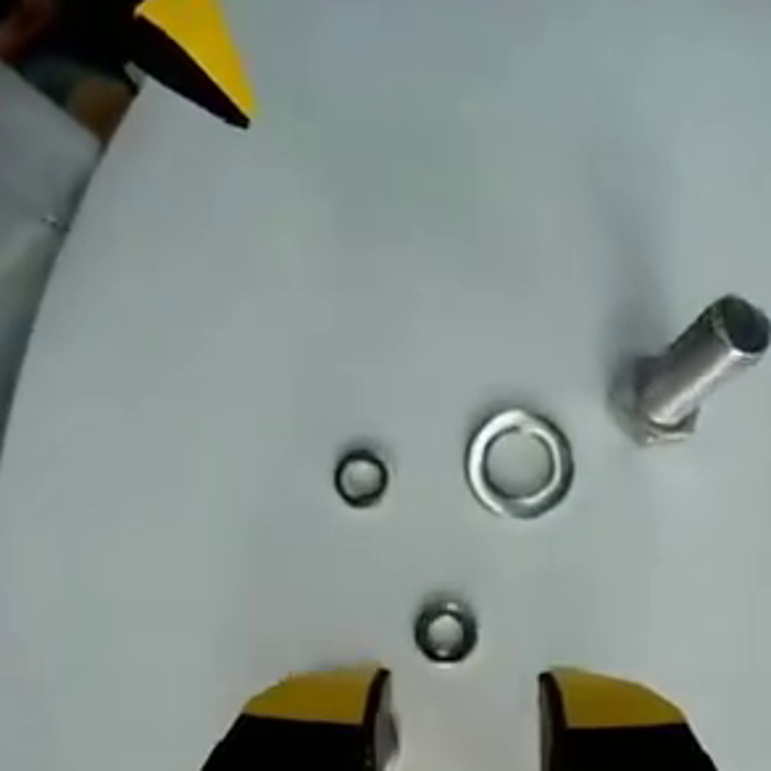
Input: Assuming grippers parked at each side edge of the image and the closer one picks things up, will the right gripper pick up the silver bolt at pixel (661, 390)?
Output: yes
Input: Cutting the photo along a vertical line between the small washer at pixel (532, 503) and the silver bolt at pixel (661, 390), which half, right or left, would the silver bolt at pixel (661, 390) end up in?
Output: right
